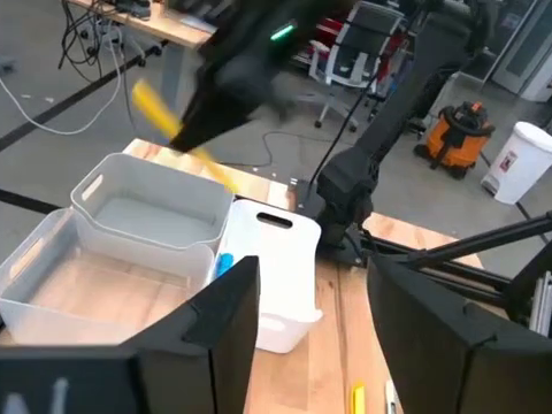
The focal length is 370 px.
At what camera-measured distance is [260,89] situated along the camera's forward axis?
275 millimetres

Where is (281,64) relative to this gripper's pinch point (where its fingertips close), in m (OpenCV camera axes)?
(-0.008, -0.143, 0.213)

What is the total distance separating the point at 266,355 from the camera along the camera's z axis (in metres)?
0.456

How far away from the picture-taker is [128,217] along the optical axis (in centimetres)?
56.6

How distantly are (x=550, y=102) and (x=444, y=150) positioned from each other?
2872 mm

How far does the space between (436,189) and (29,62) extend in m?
3.165

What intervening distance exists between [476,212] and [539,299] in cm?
255.2

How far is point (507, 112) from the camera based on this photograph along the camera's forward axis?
461.5cm

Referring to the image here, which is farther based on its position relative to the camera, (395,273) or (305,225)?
(305,225)

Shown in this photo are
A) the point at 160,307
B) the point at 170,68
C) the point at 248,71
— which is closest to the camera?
the point at 248,71

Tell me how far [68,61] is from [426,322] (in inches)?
131.58

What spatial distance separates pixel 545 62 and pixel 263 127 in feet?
13.563

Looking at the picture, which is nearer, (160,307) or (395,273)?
(395,273)

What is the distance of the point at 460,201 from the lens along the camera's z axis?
2950 mm

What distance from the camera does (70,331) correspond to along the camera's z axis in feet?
1.183

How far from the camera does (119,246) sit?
47.7 cm

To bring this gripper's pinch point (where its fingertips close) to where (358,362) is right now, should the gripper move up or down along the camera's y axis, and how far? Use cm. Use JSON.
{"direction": "down", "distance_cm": 18.6}

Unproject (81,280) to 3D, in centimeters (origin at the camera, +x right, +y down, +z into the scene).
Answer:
(-24.1, 9.1, 46.2)

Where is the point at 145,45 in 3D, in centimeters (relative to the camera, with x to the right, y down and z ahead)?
(-114.2, -141.3, 327.4)

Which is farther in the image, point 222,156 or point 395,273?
point 222,156

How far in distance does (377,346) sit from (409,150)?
3.272 metres

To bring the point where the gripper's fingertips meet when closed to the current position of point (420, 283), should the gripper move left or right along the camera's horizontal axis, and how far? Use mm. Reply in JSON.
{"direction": "right", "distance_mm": 20}

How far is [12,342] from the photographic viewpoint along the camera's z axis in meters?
0.383

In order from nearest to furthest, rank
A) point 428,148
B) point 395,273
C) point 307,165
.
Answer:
point 395,273 < point 307,165 < point 428,148

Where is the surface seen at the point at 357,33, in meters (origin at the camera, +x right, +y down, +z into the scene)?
(0.670, -1.430, 3.066)

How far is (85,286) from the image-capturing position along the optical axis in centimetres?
45.6

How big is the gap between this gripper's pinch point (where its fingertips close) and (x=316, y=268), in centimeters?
50.8
